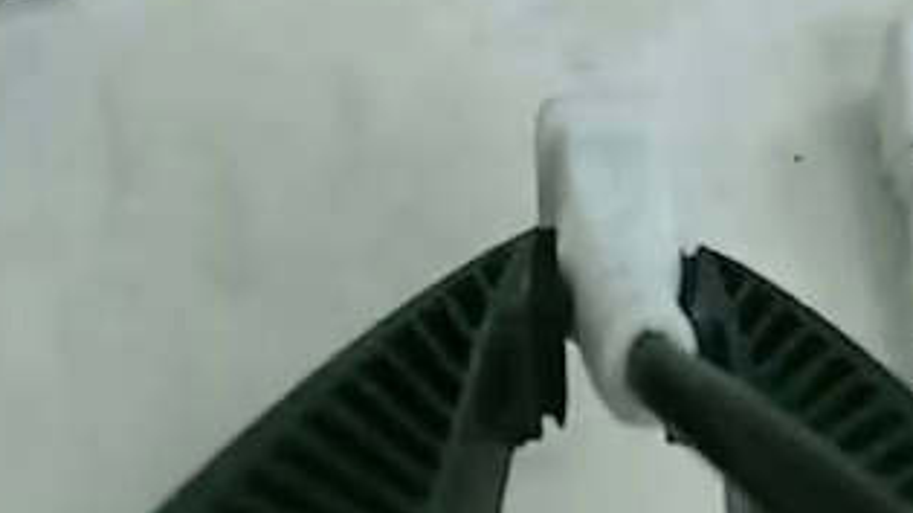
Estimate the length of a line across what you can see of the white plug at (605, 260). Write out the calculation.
Physical span ≈ 1.2 cm
Edges: (560, 267), (678, 249)
Span in the image = sqrt((678 - 560)^2 + (267 - 249)^2) = 119 px
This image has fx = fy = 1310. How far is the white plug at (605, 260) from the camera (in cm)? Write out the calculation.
Depth = focal length * physical span / span in the image = 1310 * 1.2 / 119 = 13.2 cm
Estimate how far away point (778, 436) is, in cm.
8.6
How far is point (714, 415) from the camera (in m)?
0.093
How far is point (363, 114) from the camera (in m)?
0.244
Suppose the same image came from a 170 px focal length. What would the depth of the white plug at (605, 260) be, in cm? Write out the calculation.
Depth = focal length * physical span / span in the image = 170 * 1.2 / 119 = 1.7 cm
